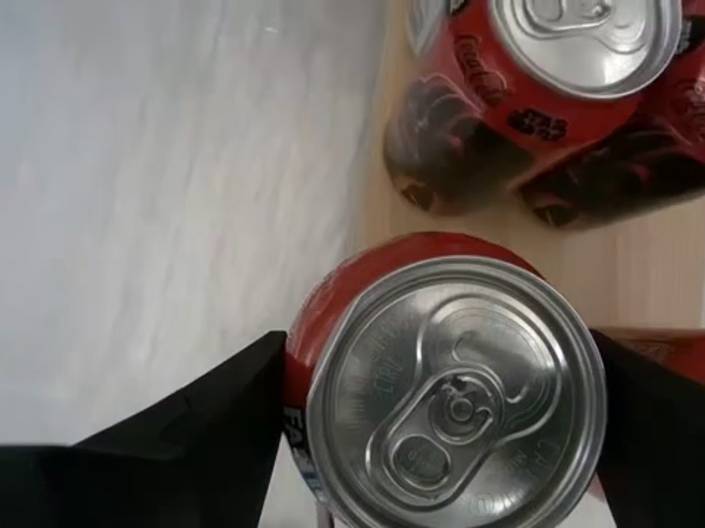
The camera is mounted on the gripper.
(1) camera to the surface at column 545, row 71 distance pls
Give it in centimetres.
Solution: I'd say 11.8 centimeters.
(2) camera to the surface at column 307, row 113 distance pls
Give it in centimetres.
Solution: I'd say 28.4 centimeters.
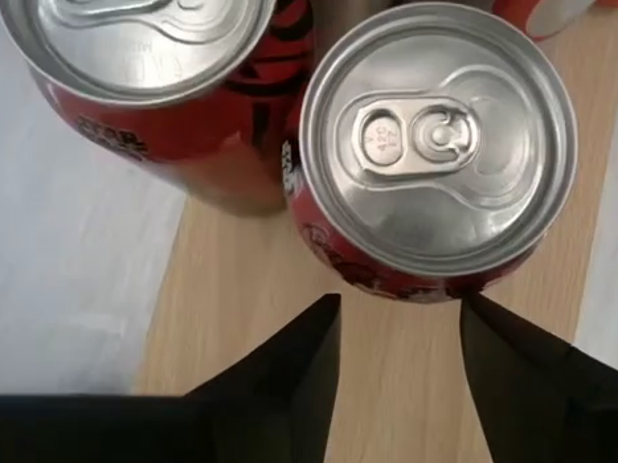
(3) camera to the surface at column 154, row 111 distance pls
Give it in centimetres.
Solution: I'd say 8.4 centimeters.
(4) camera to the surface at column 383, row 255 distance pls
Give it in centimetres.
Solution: I'd say 8.4 centimeters.
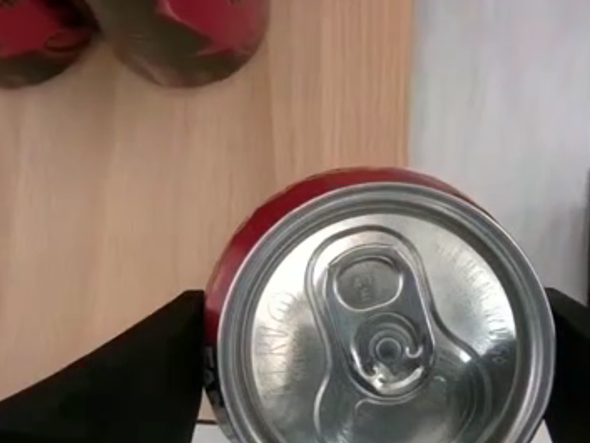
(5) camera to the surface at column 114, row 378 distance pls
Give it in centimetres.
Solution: I'd say 6.9 centimeters.
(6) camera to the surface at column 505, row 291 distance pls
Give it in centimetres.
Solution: I'd say 9.2 centimeters.
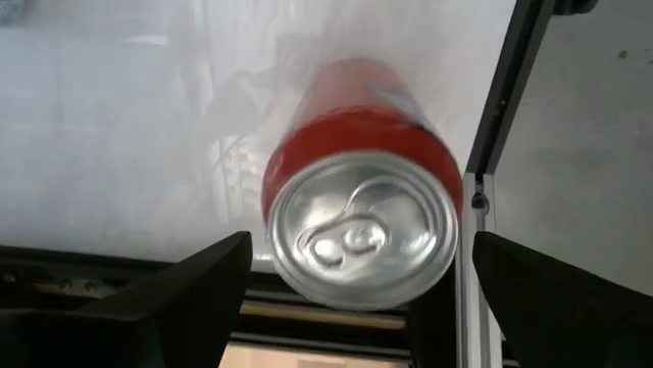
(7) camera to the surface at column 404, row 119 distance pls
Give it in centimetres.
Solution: I'd say 10.2 centimeters.
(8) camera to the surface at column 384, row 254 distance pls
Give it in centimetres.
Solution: I'd say 10.6 centimeters.
